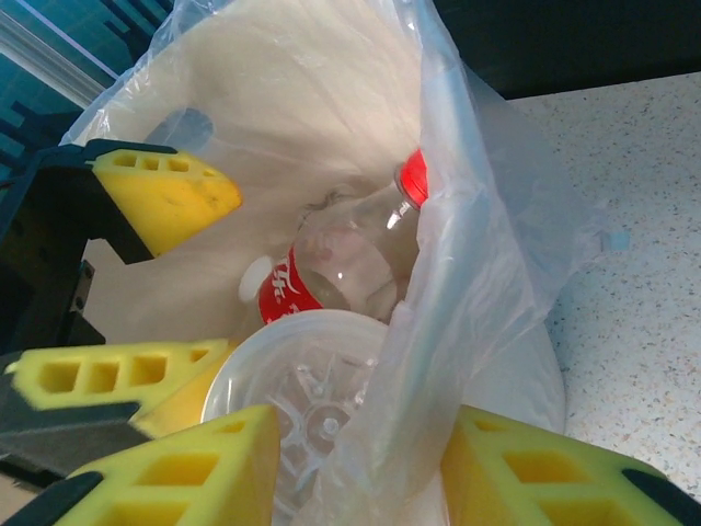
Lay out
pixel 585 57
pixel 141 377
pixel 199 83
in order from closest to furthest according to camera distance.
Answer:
pixel 141 377 → pixel 199 83 → pixel 585 57

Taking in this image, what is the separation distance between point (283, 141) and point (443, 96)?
19.9 cm

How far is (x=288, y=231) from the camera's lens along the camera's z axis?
0.32 metres

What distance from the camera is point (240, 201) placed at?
8.16 inches

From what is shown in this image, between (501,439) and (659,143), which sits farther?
(659,143)

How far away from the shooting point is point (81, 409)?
114 millimetres

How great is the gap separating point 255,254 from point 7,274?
0.18 metres

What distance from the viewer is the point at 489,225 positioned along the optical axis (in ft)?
0.26

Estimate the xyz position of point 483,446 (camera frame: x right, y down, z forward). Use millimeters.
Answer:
(22, 29, 70)

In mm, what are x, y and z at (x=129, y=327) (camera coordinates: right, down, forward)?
(-141, 38, 270)

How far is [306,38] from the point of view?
20.5 cm

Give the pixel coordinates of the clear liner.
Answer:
(438, 219)

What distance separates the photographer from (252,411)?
0.278 ft

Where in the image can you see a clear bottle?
(312, 406)

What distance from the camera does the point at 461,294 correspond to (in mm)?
76

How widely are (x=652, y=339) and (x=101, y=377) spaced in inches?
13.74

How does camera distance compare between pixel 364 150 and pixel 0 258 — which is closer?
pixel 0 258

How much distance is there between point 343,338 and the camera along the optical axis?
122 mm

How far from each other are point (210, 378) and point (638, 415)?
11.96 inches
